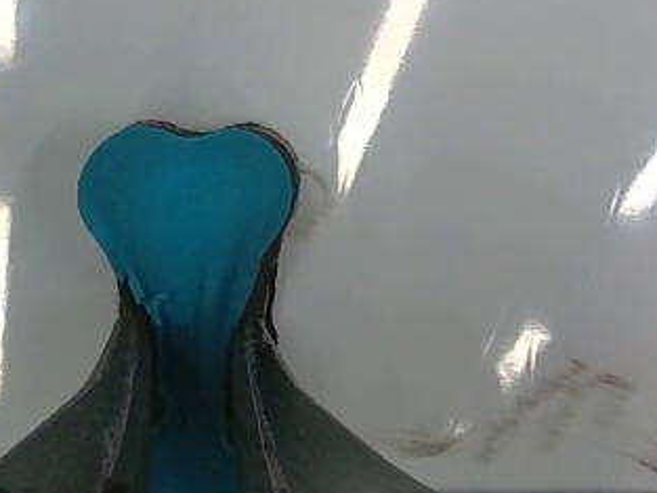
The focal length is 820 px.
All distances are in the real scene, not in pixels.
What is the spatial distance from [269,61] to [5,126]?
50mm

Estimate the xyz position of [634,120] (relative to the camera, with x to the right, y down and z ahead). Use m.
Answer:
(0.052, -0.022, 0.150)

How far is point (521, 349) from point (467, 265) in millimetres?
19

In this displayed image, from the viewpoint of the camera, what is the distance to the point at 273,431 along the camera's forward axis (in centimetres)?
9.7

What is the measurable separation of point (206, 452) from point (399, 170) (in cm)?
6.0

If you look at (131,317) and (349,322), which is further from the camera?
(349,322)

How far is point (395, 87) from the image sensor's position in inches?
5.77

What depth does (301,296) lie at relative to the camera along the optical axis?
15.5cm

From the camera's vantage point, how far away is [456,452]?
6.45 inches

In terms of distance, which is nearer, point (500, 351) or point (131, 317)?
point (131, 317)

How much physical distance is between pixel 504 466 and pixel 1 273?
0.10 m

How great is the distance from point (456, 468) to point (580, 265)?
4.6cm

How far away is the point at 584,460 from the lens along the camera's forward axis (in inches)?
6.49

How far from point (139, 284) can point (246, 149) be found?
1.12 inches

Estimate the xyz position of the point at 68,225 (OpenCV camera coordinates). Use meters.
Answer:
(-0.049, -0.004, 0.151)

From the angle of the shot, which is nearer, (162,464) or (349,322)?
(162,464)

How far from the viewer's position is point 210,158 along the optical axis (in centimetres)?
13.5

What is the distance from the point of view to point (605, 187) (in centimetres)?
15.2

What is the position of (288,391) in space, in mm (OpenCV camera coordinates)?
(-6, 19, 111)

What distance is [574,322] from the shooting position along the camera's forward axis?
0.16 m

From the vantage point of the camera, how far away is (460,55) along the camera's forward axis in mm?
146
